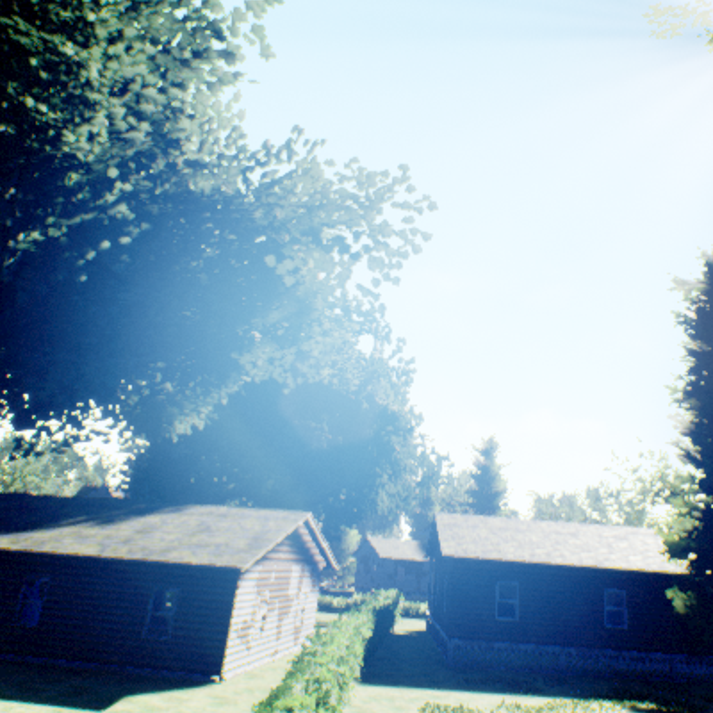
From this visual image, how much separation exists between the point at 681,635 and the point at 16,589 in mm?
27379

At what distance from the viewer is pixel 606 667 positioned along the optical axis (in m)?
27.8

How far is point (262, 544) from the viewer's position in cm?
2227

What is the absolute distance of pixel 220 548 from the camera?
2195 cm

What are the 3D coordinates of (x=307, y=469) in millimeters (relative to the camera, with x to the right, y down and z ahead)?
(-3534, 8783, 46887)

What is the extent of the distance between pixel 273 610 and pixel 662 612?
1742 cm

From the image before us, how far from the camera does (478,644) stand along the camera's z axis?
25.8 m

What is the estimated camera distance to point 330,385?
40.9m

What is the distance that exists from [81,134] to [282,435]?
24.4m

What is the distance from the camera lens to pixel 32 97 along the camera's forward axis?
44.5ft

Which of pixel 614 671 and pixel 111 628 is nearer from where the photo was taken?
pixel 111 628

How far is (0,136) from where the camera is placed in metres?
13.3

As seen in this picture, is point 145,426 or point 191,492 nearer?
point 145,426

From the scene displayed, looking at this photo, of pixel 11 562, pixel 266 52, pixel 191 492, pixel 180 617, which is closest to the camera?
pixel 266 52

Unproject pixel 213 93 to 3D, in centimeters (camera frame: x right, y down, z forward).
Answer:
(-456, -864, 1878)

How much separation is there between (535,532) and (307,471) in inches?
831

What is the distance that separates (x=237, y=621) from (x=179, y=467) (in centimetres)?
2464

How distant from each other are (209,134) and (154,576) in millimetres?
15464

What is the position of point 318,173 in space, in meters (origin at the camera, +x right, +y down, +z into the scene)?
(-1.07, -5.57, 17.15)

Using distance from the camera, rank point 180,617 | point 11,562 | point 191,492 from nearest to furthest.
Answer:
point 180,617, point 11,562, point 191,492

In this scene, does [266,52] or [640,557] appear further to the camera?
[640,557]

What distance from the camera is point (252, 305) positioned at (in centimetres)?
1901

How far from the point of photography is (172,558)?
824 inches
